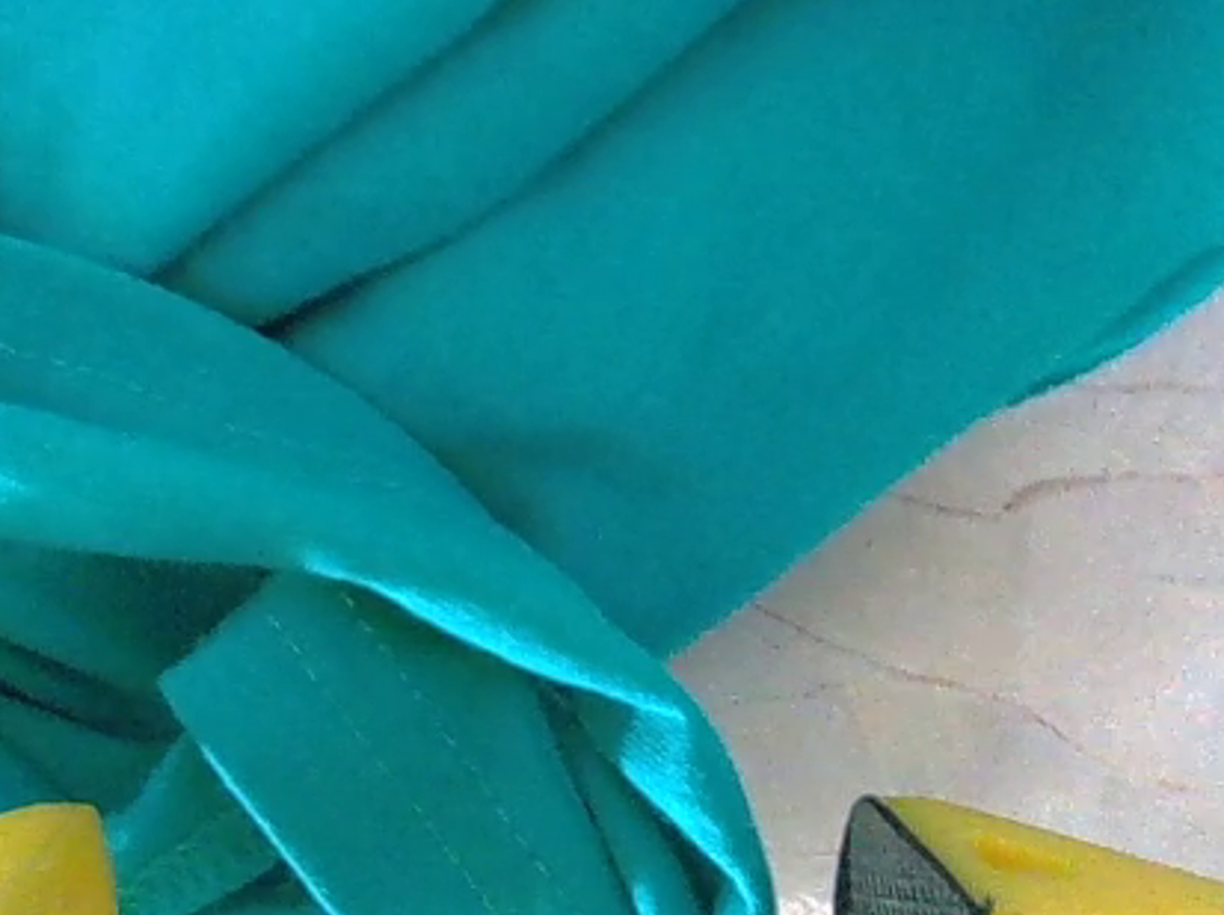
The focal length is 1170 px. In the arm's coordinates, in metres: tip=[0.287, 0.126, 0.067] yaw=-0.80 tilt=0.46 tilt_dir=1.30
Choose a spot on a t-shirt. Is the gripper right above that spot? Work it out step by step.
T-shirt: pixel (413, 747)
Spot straight below the gripper: (500, 820)
Offset right in the image: about -0.008 m
Offset up in the image: about 0.006 m
Image right, in the arm's axes = (cos(yaw), sin(yaw)) = (cos(-0.80), sin(-0.80)) = (0.697, -0.717)
Image up, in the arm's axes = (-sin(yaw), cos(yaw)) = (0.717, 0.697)
Move = offset right * image right + offset up * image up = -0.008 * (0.697, -0.717) + 0.006 * (0.717, 0.697) = (-0.001, 0.010) m
New position = tip + move = (0.287, 0.126) + (-0.001, 0.010) = (0.286, 0.136) m
Distance to move = sqrt((-0.001)^2 + 0.010^2) = 0.010 m
Lined up (within 0.02 m)? 0.010 < 0.02, so yes
